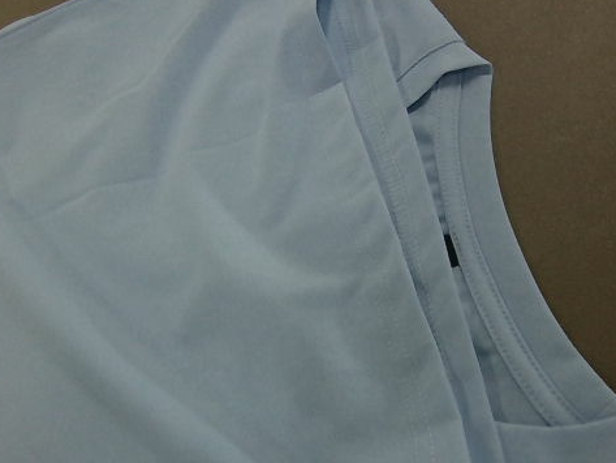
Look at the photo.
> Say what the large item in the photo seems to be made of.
Soft woven or knit fabric
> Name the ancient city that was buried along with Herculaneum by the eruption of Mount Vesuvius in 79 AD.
The city was Pompeii.
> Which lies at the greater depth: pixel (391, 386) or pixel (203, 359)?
pixel (203, 359)
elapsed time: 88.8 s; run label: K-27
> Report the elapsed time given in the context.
88.8 s
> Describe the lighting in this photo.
Dim and soft
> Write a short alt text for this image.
Light blue garment on a brown surface
